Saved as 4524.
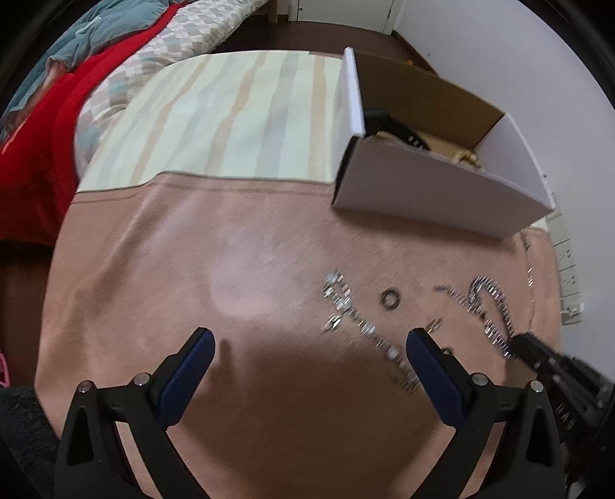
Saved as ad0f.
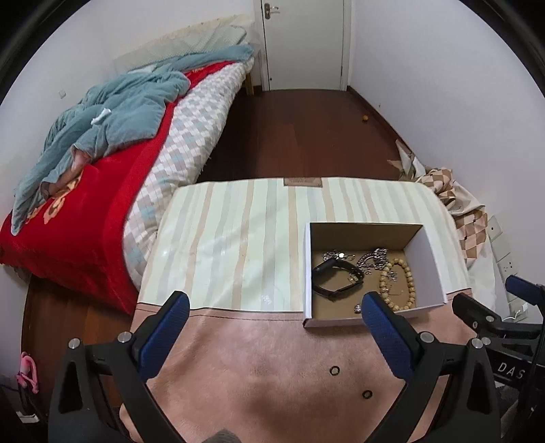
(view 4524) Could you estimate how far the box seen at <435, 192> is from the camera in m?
The estimated depth of the box seen at <435, 192> from the camera is 0.126 m.
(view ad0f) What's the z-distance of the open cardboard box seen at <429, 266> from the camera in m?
The distance from the camera to the open cardboard box seen at <429, 266> is 0.224 m.
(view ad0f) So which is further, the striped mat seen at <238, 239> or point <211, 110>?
Seen from the camera, of the striped mat seen at <238, 239> and point <211, 110> the further one is point <211, 110>.
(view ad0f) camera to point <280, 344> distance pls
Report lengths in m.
The camera depth at point <280, 344> is 0.240 m.
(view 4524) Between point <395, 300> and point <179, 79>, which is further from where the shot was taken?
Of the two, point <179, 79> and point <395, 300>, the farther is point <179, 79>.
